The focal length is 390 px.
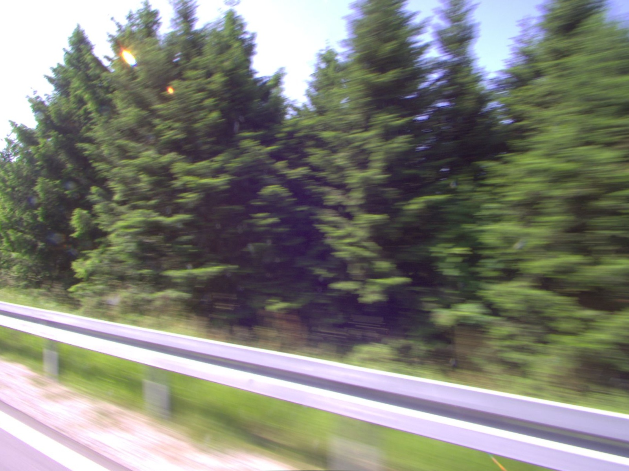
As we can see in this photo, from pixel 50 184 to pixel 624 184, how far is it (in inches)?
770

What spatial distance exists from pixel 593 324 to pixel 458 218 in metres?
3.38

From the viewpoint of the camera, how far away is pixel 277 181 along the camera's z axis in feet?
36.5

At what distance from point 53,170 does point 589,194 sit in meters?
20.2

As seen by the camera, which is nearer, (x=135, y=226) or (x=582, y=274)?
(x=582, y=274)

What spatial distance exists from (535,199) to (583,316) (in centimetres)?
258

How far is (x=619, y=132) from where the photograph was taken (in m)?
7.09

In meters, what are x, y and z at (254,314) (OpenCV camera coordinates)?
(-1.66, 2.09, 10.53)

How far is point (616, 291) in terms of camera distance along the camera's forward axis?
6450 mm

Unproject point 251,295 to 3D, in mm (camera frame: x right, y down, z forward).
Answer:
(-1734, 1600, 10568)

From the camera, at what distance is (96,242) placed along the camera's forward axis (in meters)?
17.2

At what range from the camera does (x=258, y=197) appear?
11.7 m

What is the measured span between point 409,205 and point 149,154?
727cm

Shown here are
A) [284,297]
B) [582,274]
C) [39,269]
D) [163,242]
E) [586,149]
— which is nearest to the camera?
[582,274]

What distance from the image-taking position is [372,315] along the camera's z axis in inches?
404

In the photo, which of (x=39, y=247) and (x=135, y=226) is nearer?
(x=135, y=226)

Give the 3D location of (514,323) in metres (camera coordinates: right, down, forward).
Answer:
(4.47, 1.89, 8.69)

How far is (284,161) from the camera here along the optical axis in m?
11.6

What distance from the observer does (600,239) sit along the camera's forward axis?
6.95m

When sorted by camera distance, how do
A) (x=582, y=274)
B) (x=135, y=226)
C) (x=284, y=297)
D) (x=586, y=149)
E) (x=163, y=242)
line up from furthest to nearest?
(x=284, y=297), (x=163, y=242), (x=135, y=226), (x=586, y=149), (x=582, y=274)

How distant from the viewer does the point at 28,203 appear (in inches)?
706

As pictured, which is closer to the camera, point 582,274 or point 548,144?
point 582,274

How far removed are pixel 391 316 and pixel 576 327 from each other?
4.70m
